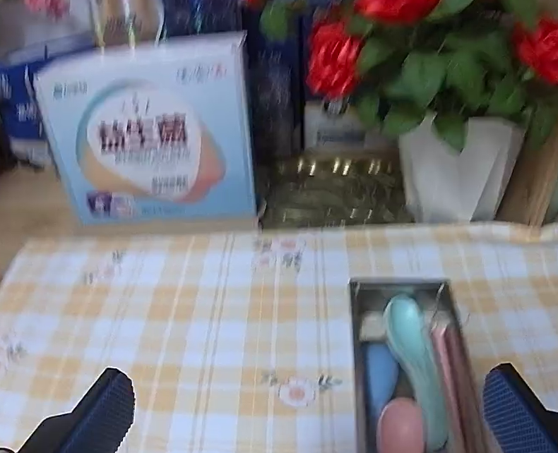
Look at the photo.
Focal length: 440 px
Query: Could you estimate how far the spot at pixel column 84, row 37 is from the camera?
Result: Depth: 69.2 cm.
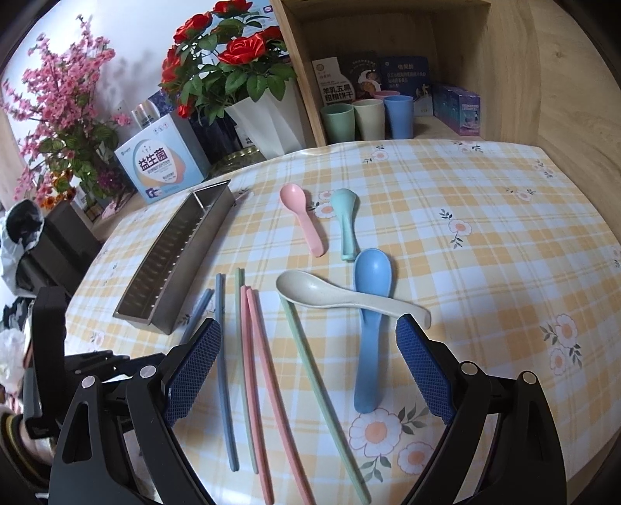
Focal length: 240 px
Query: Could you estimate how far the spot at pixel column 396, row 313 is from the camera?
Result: Depth: 18.8 cm.
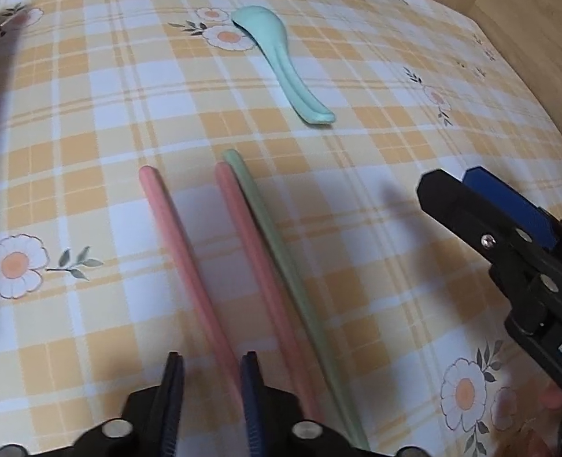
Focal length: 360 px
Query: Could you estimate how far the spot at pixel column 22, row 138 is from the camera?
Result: Depth: 14.9 cm.
